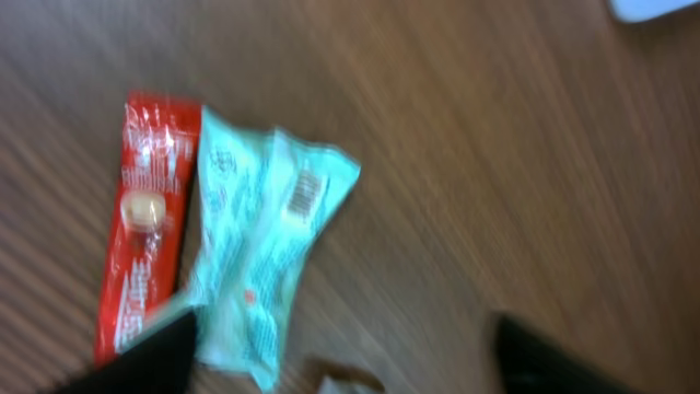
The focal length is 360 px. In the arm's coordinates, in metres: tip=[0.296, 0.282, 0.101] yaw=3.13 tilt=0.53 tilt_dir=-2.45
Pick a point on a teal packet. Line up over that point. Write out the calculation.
Teal packet: at (278, 181)
Where the gripper would land: (274, 251)
Error right in the picture ≈ 0.003 m
Error up in the picture ≈ 0.035 m
Picture right, in the arm's axes = (cos(yaw), sin(yaw)) = (cos(3.13), sin(3.13)) = (-1.000, 0.012)
Picture up, in the arm's axes = (-sin(yaw), cos(yaw)) = (-0.012, -1.000)
Move = error right × picture right + error up × picture up = 0.003 × (-1.000, 0.012) + 0.035 × (-0.012, -1.000) = (-0.003, -0.035) m
Target = tip + move = (0.296, 0.282) + (-0.003, -0.035) = (0.293, 0.247) m
Distance to move = √((-0.003)² + (-0.035)²) = 0.035 m
Lined up already (within 0.02 m)? 0.035 ≥ 0.02, so no
